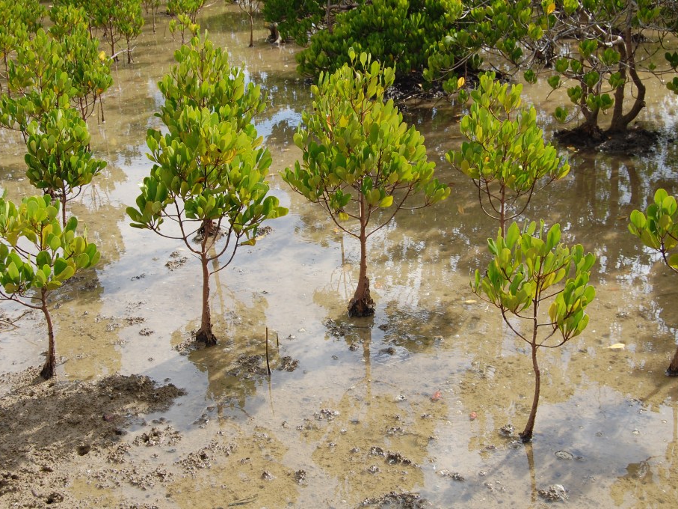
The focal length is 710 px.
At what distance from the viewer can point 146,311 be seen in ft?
21.7

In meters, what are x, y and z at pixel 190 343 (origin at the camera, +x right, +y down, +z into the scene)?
(-1.28, 0.77, 6.09)

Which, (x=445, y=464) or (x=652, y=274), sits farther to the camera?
(x=652, y=274)

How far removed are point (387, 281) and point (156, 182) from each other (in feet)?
8.59

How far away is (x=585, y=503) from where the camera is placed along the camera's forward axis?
4216 mm

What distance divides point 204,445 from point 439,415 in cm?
166

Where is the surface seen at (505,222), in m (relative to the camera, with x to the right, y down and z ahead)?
(1.88, -0.36, 7.98)

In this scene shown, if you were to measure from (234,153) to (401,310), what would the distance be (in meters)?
2.12

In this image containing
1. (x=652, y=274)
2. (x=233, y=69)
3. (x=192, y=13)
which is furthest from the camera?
(x=192, y=13)

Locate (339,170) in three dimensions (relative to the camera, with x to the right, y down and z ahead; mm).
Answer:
(0, -681, 5715)

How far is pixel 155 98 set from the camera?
1388 centimetres

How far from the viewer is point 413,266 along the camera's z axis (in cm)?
724

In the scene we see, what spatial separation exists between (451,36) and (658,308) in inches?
233

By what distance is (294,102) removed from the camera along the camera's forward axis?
13099mm

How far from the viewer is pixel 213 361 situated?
5824mm

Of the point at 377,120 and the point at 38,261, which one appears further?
the point at 377,120

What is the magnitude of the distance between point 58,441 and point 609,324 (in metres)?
4.43

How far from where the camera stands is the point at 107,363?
5813mm

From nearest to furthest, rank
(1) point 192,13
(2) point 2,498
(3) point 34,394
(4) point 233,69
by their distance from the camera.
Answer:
(2) point 2,498 → (3) point 34,394 → (4) point 233,69 → (1) point 192,13

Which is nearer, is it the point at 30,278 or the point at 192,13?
the point at 30,278

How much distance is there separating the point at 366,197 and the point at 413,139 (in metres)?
0.64

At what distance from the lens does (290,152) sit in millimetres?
10568

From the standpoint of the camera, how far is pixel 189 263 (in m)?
7.48
